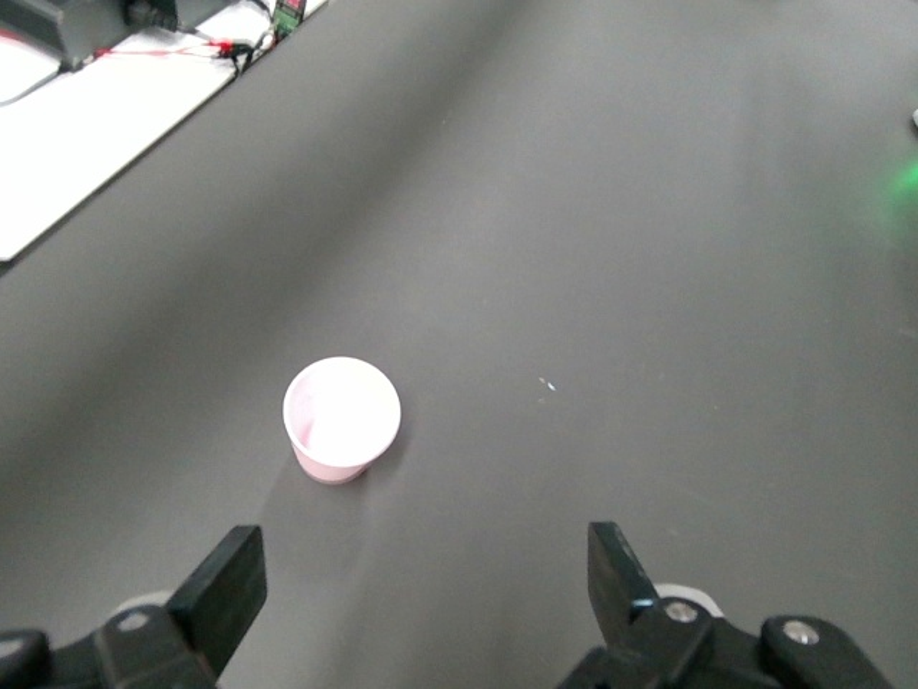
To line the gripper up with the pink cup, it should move 0.095 m left and 0.001 m up.
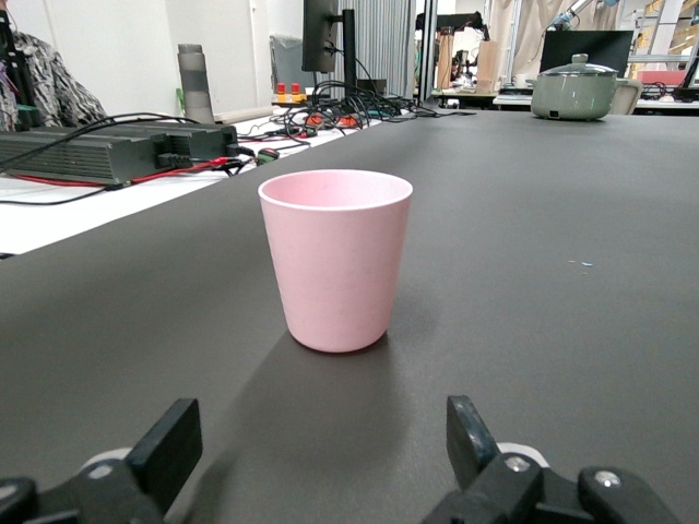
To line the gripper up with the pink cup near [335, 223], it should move 0.003 m right and 0.079 m up.
